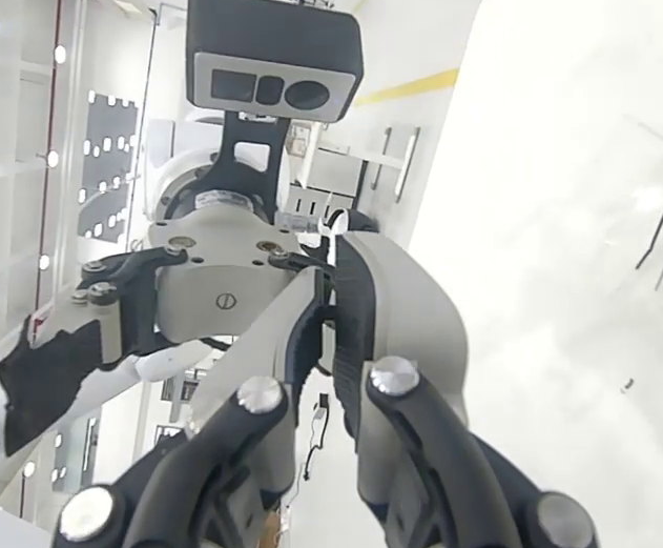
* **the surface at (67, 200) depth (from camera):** 27.0 ft.
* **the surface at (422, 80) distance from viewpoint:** 10.1 ft.
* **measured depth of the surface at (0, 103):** 23.9 ft.
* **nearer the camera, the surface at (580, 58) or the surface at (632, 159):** The surface at (632, 159).
